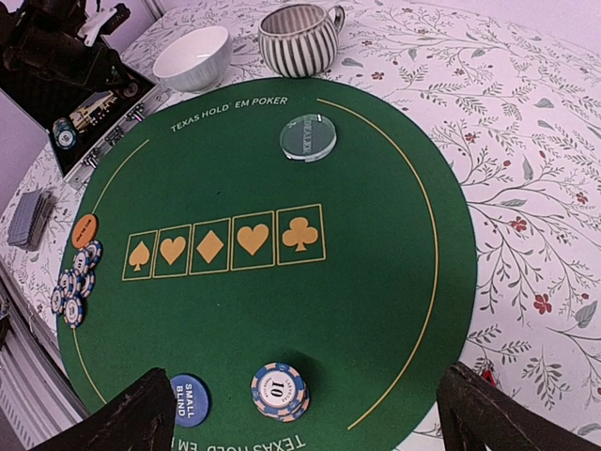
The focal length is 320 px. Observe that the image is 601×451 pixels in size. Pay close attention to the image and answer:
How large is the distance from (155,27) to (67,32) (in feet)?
1.279

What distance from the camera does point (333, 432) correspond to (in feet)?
0.681

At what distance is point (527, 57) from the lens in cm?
33.3

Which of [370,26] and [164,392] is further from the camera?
[370,26]

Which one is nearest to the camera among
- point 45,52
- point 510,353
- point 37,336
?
point 510,353

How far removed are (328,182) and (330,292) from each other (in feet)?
0.352

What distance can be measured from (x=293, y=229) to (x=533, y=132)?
28.7 cm

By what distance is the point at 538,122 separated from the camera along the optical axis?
286 millimetres

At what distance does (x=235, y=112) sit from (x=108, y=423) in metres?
0.380

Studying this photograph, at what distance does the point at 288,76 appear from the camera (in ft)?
1.240

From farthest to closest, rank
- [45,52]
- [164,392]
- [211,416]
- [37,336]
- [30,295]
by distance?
1. [30,295]
2. [37,336]
3. [45,52]
4. [211,416]
5. [164,392]

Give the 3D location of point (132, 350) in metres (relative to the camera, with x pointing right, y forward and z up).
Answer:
(-0.168, 0.272, -0.127)

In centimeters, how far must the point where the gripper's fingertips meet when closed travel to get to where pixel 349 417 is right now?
15.5

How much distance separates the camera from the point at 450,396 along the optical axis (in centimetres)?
8.7

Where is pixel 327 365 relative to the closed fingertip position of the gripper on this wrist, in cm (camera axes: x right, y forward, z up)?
(1.8, 13.9, -5.9)

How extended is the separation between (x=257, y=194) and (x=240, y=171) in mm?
39

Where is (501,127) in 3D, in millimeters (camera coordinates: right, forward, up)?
(219, 293, 105)

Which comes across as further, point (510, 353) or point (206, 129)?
point (206, 129)

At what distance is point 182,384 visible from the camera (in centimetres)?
24.4

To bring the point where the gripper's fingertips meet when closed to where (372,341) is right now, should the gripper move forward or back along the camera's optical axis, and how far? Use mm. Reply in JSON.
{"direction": "forward", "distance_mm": 140}

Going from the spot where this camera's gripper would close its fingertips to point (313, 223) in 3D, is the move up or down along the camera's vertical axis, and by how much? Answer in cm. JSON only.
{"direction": "up", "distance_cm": 5.3}

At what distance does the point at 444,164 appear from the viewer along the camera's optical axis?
288mm

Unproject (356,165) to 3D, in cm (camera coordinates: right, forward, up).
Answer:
(5.3, 30.8, 5.7)

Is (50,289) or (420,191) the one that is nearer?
(420,191)

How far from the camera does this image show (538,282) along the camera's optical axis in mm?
220

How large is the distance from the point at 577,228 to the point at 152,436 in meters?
0.349

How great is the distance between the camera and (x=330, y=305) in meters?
0.254
